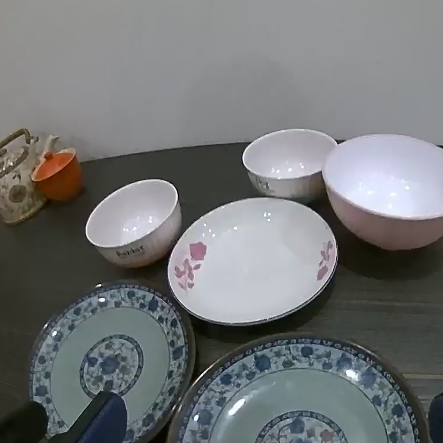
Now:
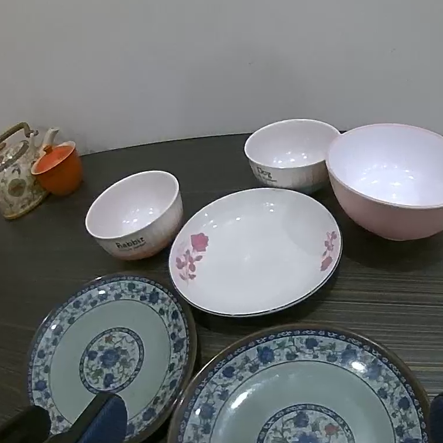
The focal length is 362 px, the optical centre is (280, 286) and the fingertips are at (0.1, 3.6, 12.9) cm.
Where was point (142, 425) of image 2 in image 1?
[142, 430]
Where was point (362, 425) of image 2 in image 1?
[356, 432]
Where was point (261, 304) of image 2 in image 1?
[258, 313]
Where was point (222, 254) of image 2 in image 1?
[220, 263]
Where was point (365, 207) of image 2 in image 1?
[361, 217]
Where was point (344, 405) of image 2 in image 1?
[339, 412]
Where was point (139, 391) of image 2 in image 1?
[139, 397]
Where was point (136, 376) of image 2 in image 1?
[135, 383]
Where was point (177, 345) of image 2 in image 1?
[176, 352]
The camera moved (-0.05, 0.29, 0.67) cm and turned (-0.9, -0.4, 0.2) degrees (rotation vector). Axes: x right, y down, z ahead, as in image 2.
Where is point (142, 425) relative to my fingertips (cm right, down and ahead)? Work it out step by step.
In image 1: (142, 430)
Lens distortion: too large to triangulate
Estimated depth ≈ 25.5 cm
Right of the camera ≈ -10.8 cm
Down from the camera ≈ 10.9 cm
From the fingertips = (right, down, depth) − fingertips = (-10.8, 10.9, 25.5) − (0.1, 3.6, 12.9) = (-10.9, 7.3, 12.6) cm
Between the fingers? no
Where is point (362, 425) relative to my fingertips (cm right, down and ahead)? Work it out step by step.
In image 1: (356, 432)
Lens distortion: too large to triangulate
Estimated depth ≈ 24.6 cm
Right of the camera ≈ 5.9 cm
Down from the camera ≈ 10.1 cm
From the fingertips = (right, down, depth) − fingertips = (5.9, 10.1, 24.6) − (0.1, 3.6, 12.9) = (5.8, 6.5, 11.7) cm
Between the fingers? no
